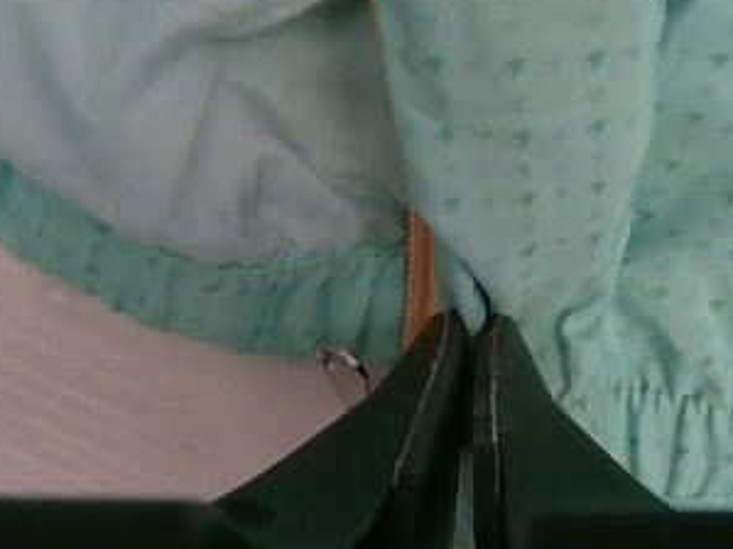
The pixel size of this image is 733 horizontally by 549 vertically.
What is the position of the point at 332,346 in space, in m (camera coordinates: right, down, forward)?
(-0.005, 0.012, 0.160)

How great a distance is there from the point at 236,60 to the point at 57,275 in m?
0.045

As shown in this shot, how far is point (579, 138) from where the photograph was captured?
0.122 m

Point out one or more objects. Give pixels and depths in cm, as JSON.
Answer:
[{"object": "orange zipper tape", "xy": [417, 273], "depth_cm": 15.0}]

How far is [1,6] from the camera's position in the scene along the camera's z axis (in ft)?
0.453

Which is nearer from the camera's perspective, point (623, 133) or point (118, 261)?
point (623, 133)

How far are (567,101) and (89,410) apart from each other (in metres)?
0.096

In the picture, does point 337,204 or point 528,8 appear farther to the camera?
point 337,204

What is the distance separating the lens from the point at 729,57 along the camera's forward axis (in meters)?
0.119

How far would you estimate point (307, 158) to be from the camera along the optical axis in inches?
5.72

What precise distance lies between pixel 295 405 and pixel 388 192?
0.043 meters

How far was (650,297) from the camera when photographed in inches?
5.81

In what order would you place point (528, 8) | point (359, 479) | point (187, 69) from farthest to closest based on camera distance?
point (187, 69)
point (528, 8)
point (359, 479)

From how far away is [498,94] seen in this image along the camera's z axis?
12.0 centimetres

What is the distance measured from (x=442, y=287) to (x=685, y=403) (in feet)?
0.160

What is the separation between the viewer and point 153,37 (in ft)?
0.449

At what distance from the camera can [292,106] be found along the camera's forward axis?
0.143 m

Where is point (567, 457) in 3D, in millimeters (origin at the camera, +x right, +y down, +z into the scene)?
(19, 17, 89)
